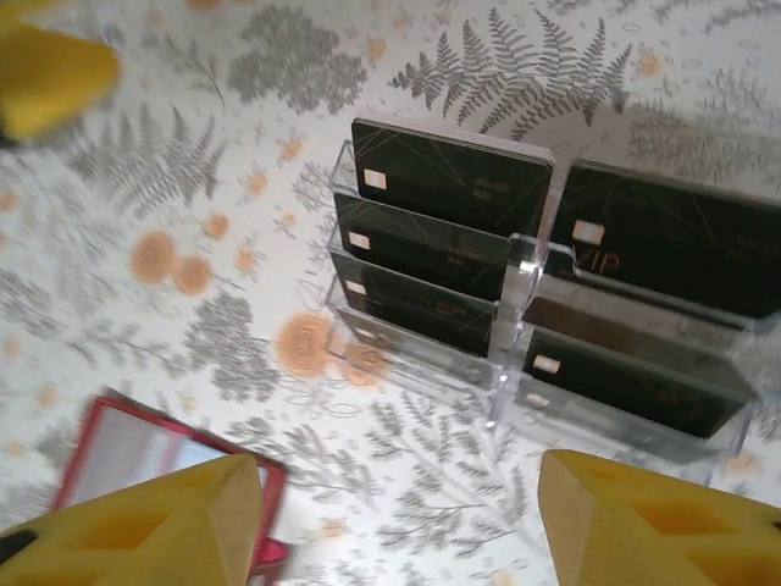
gripper move toward the card at (481, 182) (cm; use signs: + is right and down and forward) = +3.6, -2.9, +12.9
the floral cloth at (166, 269) forward separation from fingertips along the approach axis (cm) = 25.8
the floral cloth at (166, 269) lateral side vs the fingertips = left
